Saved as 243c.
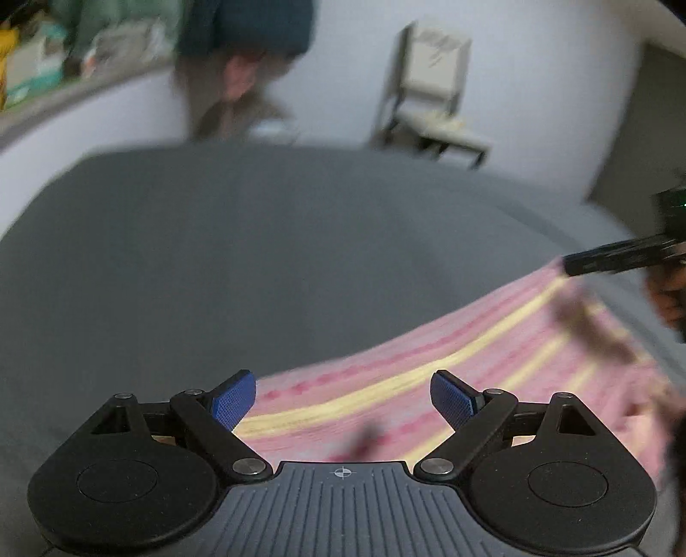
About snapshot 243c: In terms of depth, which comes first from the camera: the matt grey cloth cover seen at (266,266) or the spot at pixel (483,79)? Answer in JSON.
{"value": "matt grey cloth cover seen at (266,266)"}
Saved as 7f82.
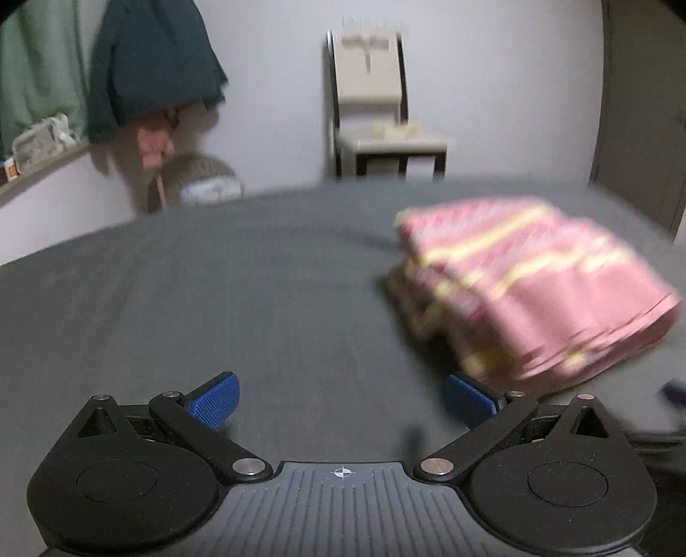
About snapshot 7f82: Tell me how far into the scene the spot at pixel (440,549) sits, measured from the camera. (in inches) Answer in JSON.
{"value_in": 1.4}
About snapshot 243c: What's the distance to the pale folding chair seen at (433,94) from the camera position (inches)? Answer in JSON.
{"value_in": 59.4}
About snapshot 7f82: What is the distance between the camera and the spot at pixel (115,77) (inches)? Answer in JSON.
{"value_in": 29.4}
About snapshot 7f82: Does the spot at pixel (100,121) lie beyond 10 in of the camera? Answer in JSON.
{"value": true}
